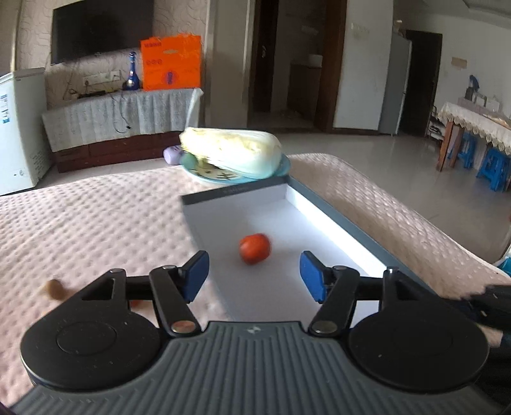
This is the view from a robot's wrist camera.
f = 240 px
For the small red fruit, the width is 0.04 m.
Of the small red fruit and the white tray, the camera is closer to the small red fruit.
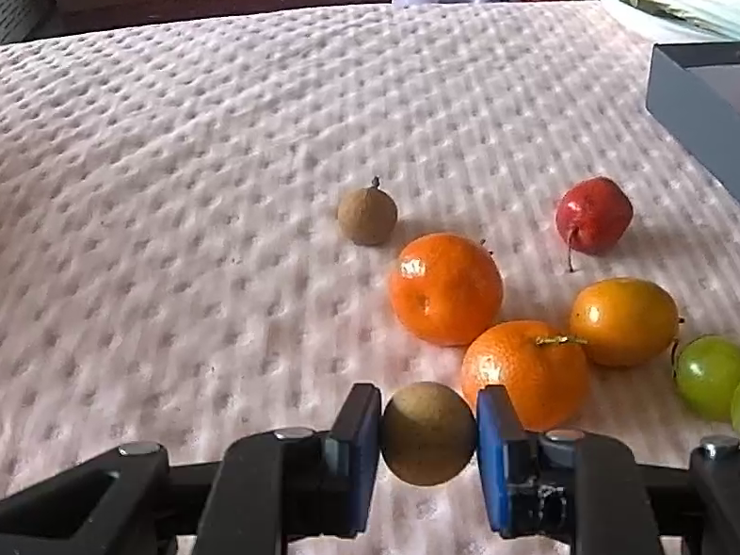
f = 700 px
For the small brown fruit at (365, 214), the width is 0.03 m.
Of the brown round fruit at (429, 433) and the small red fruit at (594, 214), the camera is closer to the brown round fruit.
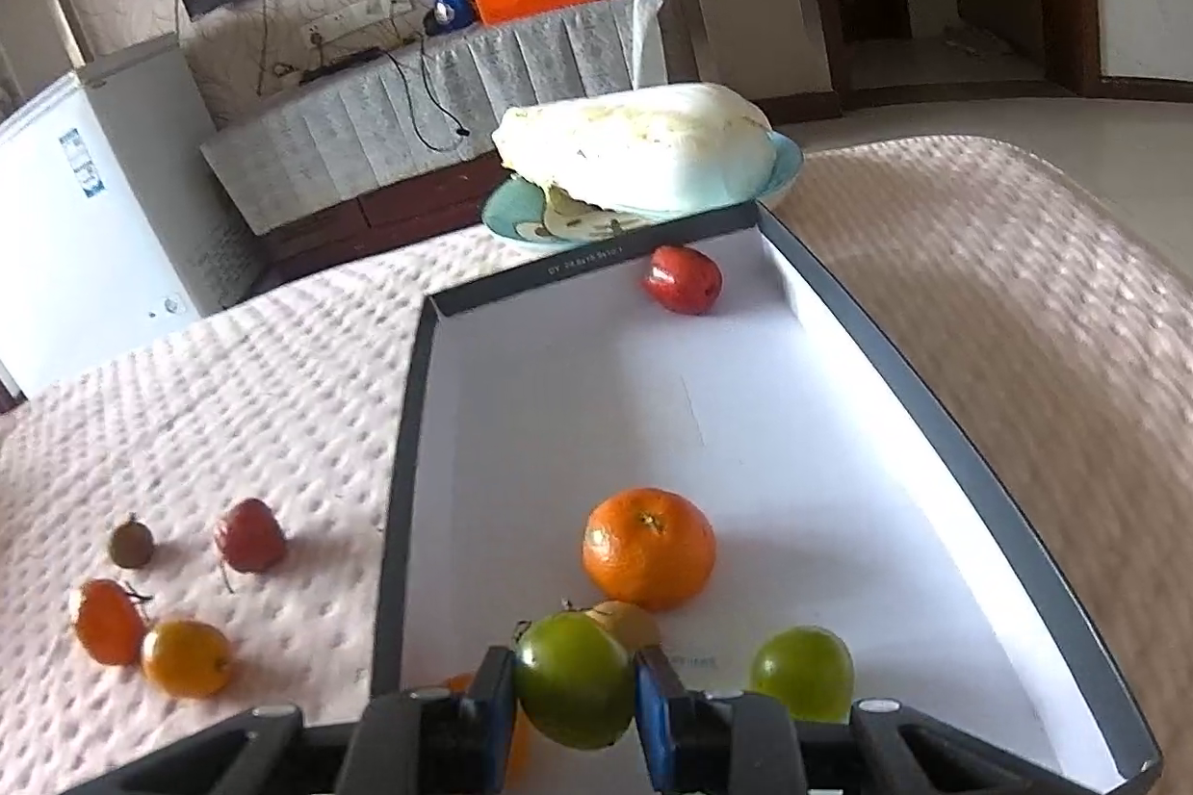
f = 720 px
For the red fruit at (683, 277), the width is 0.04 m.
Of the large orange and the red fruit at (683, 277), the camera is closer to the large orange.
